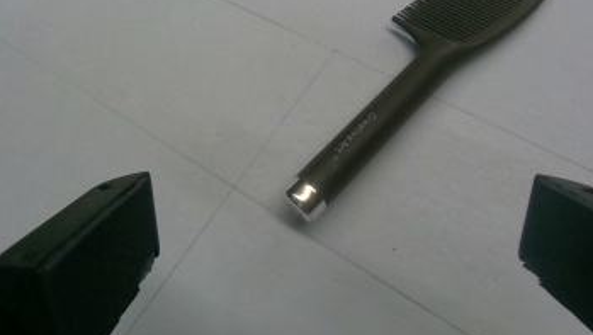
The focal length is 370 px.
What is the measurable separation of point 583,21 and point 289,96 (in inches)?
6.41

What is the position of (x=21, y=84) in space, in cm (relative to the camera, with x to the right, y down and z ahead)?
(-15.7, -4.8, 21.2)

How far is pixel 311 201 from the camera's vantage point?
6.03 inches

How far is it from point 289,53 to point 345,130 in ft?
0.218

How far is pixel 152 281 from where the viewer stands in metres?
0.166

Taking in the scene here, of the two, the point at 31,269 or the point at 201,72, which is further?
the point at 201,72

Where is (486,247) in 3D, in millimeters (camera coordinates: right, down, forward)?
(82, 34, 157)

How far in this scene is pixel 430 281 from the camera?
155mm

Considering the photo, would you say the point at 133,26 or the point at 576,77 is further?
the point at 133,26

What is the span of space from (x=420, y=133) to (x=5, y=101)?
8.93 inches

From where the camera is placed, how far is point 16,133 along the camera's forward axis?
0.201 metres

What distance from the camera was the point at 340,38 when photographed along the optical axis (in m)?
0.204

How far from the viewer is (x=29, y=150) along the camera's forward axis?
196 millimetres

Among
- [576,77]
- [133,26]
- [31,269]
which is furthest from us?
[133,26]

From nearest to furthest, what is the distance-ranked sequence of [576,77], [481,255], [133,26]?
[481,255] → [576,77] → [133,26]

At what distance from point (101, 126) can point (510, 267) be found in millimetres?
209

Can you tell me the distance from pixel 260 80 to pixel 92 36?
0.109 meters

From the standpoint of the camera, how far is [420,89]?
0.172m

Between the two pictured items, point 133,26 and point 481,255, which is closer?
point 481,255

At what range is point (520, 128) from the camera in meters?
0.175

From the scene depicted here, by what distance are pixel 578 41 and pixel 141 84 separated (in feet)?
0.770

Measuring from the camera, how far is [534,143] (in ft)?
0.563

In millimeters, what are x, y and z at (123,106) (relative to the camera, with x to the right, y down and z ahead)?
(-94, -33, 201)
